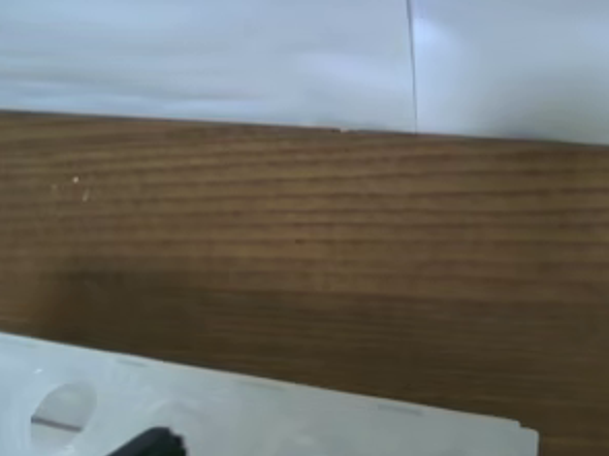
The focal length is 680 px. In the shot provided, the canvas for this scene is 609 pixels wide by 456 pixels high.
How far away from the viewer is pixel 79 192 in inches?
12.66

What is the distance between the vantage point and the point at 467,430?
0.138m

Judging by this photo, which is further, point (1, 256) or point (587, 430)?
point (1, 256)

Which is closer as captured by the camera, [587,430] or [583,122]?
[587,430]

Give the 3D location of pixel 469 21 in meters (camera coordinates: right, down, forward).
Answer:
(0.062, -0.077, 0.248)

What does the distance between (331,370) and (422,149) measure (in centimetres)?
10.9

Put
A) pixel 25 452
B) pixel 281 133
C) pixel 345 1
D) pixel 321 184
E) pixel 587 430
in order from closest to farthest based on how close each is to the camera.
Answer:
pixel 25 452 → pixel 587 430 → pixel 345 1 → pixel 321 184 → pixel 281 133

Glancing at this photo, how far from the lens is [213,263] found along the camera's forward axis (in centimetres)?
28.5

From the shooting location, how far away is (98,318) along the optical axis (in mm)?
282

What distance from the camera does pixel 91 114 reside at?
34.9 centimetres

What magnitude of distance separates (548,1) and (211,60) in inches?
5.55

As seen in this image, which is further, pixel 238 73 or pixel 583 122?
pixel 238 73

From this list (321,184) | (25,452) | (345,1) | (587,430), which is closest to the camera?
(25,452)

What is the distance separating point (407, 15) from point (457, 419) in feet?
0.541

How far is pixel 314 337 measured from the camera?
25.6cm

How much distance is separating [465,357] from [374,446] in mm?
109

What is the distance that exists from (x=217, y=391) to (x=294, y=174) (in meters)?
0.161

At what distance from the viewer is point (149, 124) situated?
338 mm

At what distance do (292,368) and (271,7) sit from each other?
13.6cm

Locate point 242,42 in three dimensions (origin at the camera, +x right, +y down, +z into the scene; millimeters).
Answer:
(-23, -75, 285)

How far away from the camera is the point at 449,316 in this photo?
9.84 inches

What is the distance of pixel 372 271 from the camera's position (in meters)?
0.267

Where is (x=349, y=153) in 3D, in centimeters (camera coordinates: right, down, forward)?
(2.1, -3.3, 30.2)
